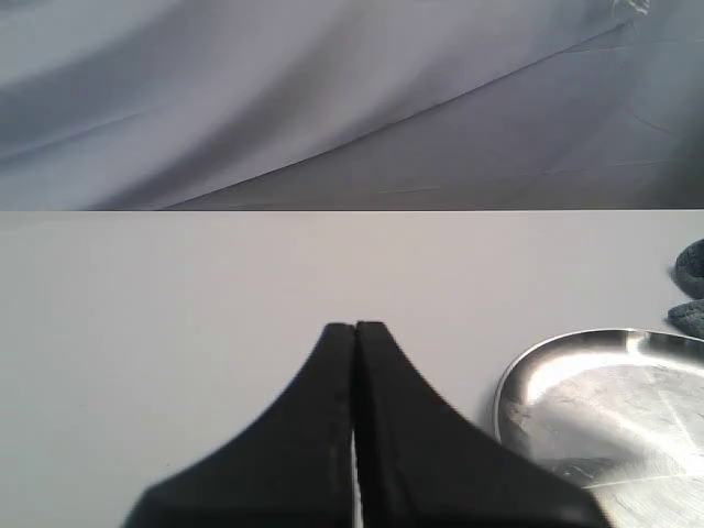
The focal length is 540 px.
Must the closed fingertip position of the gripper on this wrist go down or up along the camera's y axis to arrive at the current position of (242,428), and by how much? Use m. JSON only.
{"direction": "down", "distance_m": 0.099}

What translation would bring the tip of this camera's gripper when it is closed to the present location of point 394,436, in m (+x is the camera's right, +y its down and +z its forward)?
(0.004, -0.006, -0.049)

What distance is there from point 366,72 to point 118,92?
18.40 inches

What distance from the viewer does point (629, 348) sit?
0.441m

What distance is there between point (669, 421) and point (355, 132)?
32.00 inches

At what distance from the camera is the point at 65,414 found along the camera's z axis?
1.286 ft

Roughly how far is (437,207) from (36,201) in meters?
0.836

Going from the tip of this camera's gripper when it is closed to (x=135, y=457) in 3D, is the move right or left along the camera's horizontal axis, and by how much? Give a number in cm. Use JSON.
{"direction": "left", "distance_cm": 14.2}

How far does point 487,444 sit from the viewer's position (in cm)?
6.9

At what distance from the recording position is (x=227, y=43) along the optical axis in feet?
3.218

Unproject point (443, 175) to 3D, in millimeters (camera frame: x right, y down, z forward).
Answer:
(197, -135, 1137)

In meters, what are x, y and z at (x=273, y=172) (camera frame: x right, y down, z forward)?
(-0.160, -0.141, 1.126)

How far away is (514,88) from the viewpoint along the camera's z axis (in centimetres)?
106.6

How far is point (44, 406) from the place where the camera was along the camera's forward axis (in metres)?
0.399

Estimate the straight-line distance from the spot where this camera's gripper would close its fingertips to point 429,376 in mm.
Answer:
318

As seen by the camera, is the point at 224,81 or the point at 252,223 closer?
the point at 252,223

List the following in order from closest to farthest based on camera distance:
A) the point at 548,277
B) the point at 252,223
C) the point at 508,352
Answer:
the point at 508,352
the point at 548,277
the point at 252,223

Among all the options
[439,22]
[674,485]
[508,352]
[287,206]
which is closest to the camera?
[674,485]

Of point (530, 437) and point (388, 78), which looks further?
point (388, 78)

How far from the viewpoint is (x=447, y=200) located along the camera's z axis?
45.78 inches

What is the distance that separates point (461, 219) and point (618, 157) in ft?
2.045

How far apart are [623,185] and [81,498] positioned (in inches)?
44.89

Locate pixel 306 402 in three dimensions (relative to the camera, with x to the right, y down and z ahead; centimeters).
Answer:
(-0.7, 2.4, 8.1)

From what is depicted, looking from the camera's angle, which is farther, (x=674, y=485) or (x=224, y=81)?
(x=224, y=81)

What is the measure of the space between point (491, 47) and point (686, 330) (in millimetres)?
702

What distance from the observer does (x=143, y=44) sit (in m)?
0.978

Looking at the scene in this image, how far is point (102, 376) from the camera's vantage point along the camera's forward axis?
16.84 inches
